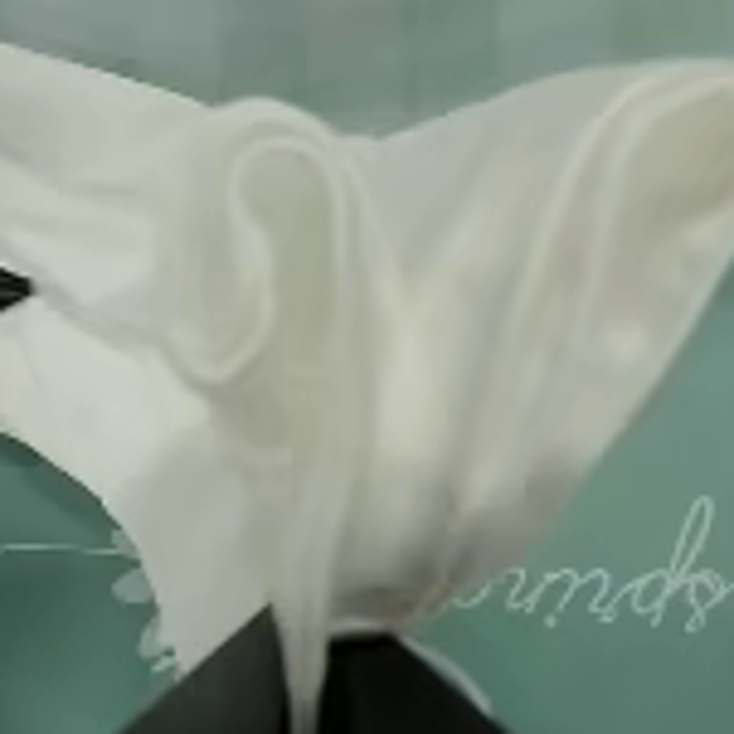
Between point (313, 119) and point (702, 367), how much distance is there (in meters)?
0.178

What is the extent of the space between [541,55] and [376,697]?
313 mm

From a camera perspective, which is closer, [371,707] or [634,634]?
[371,707]

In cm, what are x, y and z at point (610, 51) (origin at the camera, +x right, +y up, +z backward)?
(8.5, 11.1, -40.3)

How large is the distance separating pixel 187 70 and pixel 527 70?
0.146 m

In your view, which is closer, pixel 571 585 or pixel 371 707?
pixel 371 707

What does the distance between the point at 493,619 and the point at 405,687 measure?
0.269 meters

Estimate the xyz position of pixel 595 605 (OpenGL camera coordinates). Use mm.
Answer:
(81, -85, -397)

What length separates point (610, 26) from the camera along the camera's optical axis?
0.403m

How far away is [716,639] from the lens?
1.251ft

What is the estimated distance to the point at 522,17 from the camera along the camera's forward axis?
0.416 m

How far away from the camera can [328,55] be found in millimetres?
446

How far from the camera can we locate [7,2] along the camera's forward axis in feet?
1.676

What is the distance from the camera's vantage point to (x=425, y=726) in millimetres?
138

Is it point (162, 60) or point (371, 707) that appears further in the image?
point (162, 60)

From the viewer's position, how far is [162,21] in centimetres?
47.7

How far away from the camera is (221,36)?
1.527ft

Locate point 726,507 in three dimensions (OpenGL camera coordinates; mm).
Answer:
(121, -48, -382)

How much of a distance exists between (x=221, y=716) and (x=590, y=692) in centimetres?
28.3

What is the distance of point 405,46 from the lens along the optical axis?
1.421 feet

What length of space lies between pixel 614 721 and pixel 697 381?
0.399ft
